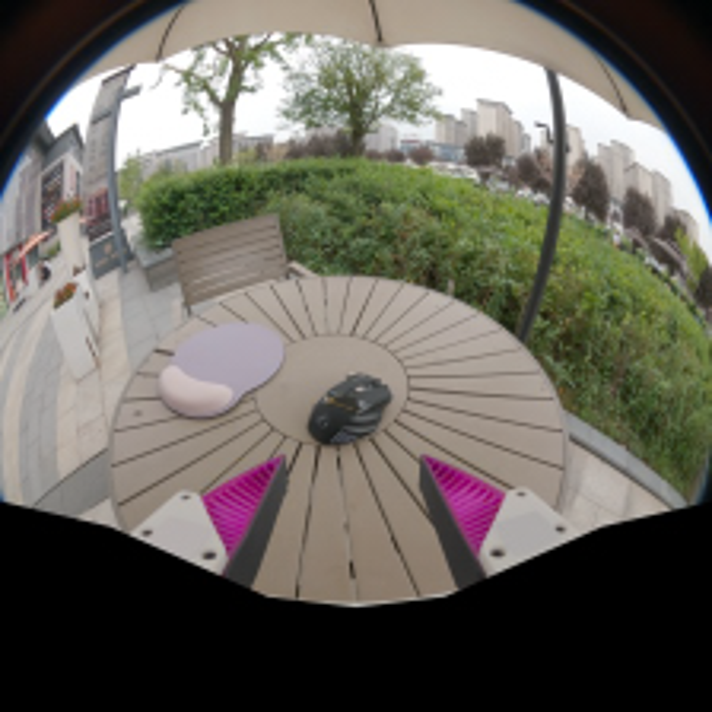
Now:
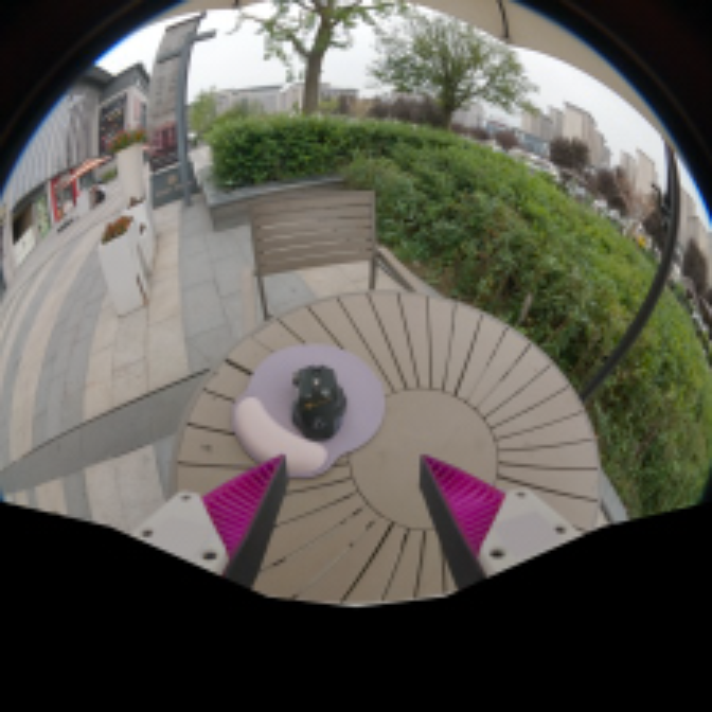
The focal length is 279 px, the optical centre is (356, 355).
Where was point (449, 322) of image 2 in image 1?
[344, 288]
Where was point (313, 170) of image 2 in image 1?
[233, 218]
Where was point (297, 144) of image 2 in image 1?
[216, 196]
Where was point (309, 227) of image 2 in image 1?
[225, 254]
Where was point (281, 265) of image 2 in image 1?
[205, 293]
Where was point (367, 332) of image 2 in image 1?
[269, 308]
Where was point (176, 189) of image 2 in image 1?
[112, 258]
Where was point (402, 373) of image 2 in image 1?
[300, 329]
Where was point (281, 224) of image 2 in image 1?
[200, 256]
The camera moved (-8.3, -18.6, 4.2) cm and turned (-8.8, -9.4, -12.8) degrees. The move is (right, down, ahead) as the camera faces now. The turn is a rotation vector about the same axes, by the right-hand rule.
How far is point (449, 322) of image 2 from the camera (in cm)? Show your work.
In image 1: (344, 288)
Lens distortion: small
With the camera's turn undone = (344, 288) rotated by (8.8, 9.4, 12.8) degrees = (411, 244)
Shift in y = 244 - 322 = -78 px
Pixels from centre = 244 - 355 = -111 px
Depth = (focal length * move down - pixels from centre * move ahead) / shift = (279 * (-18.6) - (-111) * 4.2) / (-78) = (-5189.4 - (-466.2)) / (-78) = -4723.2 / (-78) = 60.6 cm
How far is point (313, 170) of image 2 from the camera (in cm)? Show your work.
In image 1: (233, 218)
Lens distortion: too large to triangulate
Depth by eye: about 278.9 cm
